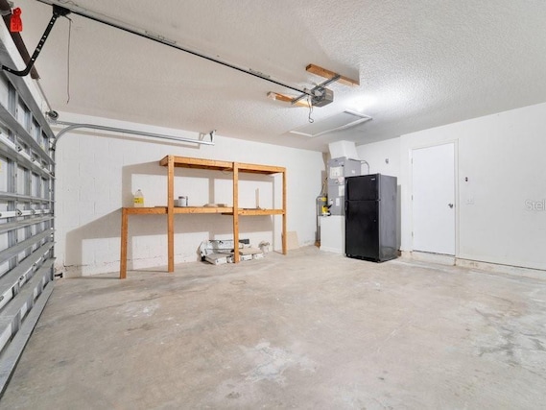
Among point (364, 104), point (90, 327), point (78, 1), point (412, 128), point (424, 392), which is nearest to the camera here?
point (424, 392)

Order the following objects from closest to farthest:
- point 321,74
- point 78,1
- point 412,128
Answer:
1. point 78,1
2. point 321,74
3. point 412,128

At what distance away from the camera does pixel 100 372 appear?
4.74 ft

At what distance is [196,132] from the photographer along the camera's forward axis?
4462 millimetres

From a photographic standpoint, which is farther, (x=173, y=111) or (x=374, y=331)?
(x=173, y=111)

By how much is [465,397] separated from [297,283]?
1956 mm

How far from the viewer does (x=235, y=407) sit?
117 cm

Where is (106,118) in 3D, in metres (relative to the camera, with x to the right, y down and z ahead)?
(-2.48, -1.29, 3.72)

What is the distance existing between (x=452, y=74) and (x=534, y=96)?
1525mm

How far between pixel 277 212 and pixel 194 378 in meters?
3.46

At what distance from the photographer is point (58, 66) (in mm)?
2384

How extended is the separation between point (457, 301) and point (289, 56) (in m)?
2.89

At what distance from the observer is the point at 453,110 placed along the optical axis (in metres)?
3.54

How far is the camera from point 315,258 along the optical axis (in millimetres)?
4532

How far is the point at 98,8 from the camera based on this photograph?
1715 mm

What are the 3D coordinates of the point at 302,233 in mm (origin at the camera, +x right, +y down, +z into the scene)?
(725, 692, 5928)

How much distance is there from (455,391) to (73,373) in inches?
82.8

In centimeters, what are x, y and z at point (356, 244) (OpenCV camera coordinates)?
(157, 73, 458)

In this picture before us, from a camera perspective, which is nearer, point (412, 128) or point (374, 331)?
point (374, 331)

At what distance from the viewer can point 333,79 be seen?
8.38 ft

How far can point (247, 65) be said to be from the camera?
2408 millimetres

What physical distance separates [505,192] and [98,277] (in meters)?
5.94

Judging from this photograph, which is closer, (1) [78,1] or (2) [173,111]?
(1) [78,1]
